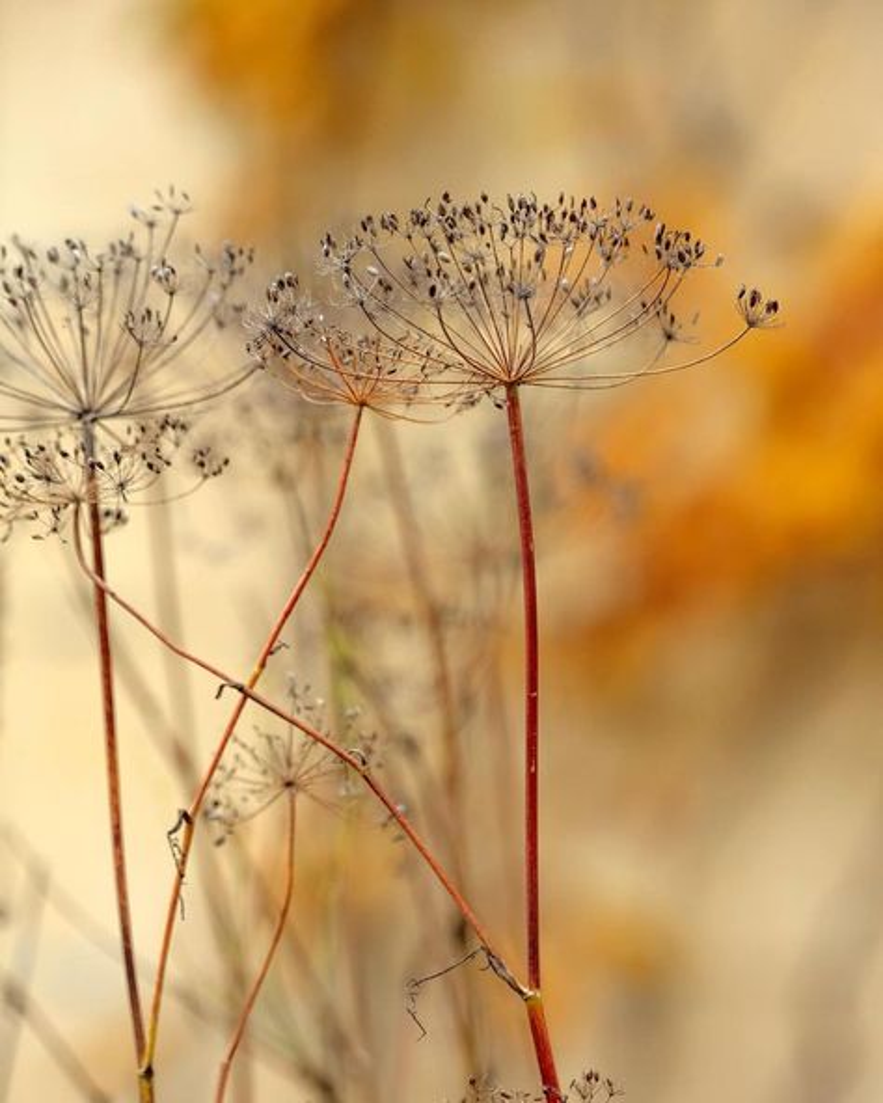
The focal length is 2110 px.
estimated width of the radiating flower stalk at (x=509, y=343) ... 11.1 centimeters
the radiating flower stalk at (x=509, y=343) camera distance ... 61.2 centimeters
